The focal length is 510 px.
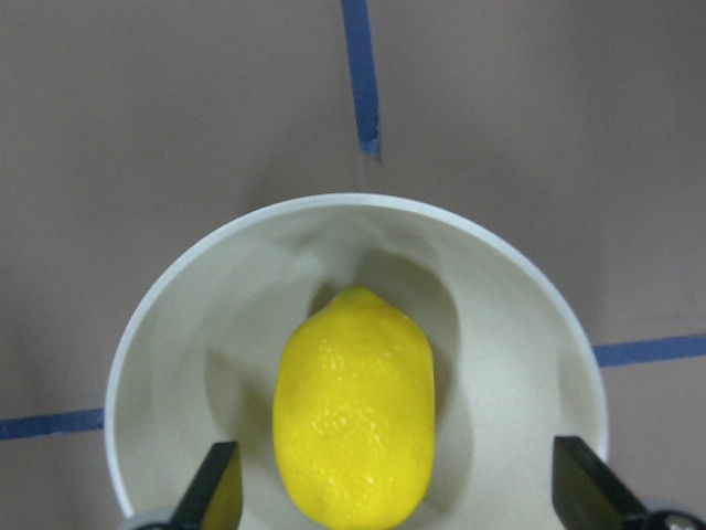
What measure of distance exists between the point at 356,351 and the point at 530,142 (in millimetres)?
111

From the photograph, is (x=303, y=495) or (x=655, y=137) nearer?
(x=303, y=495)

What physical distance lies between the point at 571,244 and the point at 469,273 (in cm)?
4.5

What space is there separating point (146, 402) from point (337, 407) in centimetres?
6.5

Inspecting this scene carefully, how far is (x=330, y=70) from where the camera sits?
0.205m

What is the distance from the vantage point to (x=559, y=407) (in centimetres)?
17.0

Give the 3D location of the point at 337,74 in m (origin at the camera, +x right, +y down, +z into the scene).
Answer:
(-0.007, -0.076, 0.205)

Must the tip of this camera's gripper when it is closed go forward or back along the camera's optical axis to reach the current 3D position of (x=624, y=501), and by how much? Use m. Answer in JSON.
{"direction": "back", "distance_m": 0.049}

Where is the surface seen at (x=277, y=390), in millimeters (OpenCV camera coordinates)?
(-28, 46, 187)

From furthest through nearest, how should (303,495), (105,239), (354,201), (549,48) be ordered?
(105,239), (549,48), (303,495), (354,201)

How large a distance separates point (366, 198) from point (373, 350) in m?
0.053

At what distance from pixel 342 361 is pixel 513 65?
133 mm

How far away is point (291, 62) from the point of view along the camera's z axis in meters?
0.205

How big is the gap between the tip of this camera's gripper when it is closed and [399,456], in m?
0.008

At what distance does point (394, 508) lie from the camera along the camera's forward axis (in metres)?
0.173

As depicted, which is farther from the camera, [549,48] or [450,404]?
[450,404]

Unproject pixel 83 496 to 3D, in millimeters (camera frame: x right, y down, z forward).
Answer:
(-129, 109, 241)

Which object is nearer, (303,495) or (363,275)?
(303,495)

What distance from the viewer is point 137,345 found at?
15.7cm

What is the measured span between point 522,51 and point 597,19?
1.20 inches

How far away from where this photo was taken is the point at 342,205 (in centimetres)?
14.8

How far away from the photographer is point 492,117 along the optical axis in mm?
205

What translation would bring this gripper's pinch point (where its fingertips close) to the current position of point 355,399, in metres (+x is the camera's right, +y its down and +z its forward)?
(-0.012, -0.015, 0.005)

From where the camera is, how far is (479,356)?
21.3 cm

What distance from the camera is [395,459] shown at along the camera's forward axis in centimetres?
16.6

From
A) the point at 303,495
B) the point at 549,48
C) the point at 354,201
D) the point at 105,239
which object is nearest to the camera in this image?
the point at 354,201

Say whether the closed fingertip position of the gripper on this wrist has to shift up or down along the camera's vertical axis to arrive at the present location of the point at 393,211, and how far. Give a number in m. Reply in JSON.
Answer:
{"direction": "up", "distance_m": 0.073}
